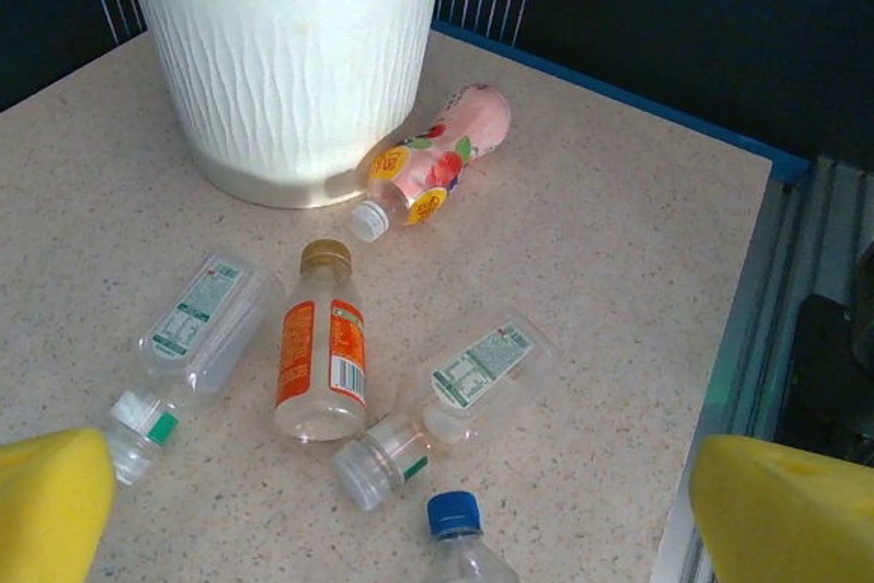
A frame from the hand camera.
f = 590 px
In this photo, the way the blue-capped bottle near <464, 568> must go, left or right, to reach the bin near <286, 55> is left.
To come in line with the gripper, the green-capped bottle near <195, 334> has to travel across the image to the right.
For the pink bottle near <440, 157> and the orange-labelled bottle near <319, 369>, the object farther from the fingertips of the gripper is the pink bottle.
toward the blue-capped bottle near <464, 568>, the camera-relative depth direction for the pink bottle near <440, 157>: closer
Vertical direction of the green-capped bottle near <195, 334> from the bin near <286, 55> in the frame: down
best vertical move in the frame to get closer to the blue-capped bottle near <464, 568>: down
